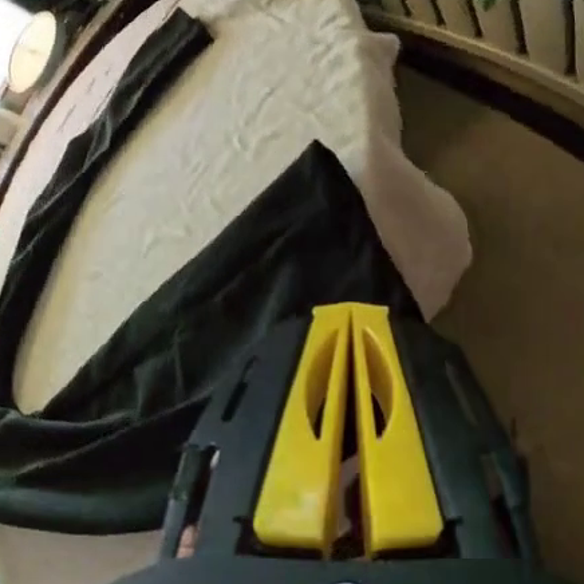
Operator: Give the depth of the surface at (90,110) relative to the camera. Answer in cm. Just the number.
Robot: 68.2
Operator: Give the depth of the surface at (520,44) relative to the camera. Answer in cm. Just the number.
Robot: 63.9
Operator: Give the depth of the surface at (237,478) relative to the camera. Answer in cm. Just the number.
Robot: 6.7
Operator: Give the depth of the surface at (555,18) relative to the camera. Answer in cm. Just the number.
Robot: 48.2
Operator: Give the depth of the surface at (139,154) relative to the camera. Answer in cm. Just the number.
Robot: 44.6
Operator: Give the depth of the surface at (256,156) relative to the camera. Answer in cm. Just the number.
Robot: 30.6
